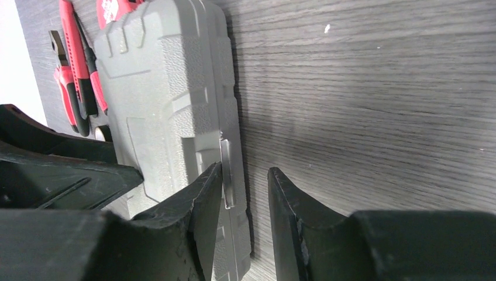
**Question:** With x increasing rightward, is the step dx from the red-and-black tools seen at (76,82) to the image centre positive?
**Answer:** Yes

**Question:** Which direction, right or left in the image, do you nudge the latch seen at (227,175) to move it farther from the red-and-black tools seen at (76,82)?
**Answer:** Right

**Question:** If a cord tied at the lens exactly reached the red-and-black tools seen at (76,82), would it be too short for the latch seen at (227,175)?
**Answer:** No

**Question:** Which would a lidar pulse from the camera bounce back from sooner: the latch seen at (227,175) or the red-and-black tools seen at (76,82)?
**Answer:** The latch

